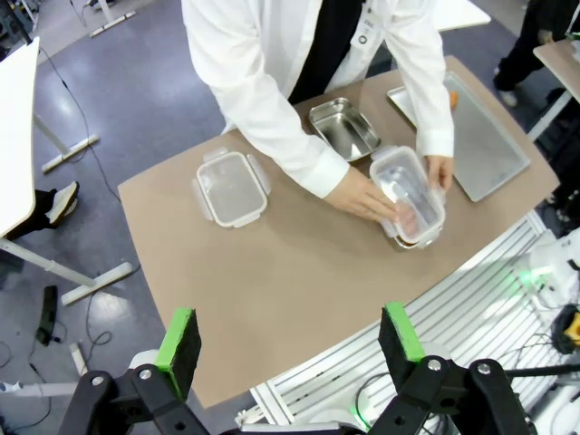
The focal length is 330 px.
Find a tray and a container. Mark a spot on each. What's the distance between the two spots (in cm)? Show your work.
Tray: pixel (337, 121), depth ≈ 86.0 cm
Container: pixel (230, 183), depth ≈ 78.6 cm
Gap in the image plane ≈ 32.7 cm
Depth gap = 86.0 − 78.6 = 7.4 cm
Straight-line distance = √(gap in the image plane² + depth gap²) = √(32.7² + 7.4²) = 33.5 cm
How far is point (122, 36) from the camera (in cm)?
240.0
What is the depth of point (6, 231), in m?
0.765
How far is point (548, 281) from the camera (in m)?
0.745
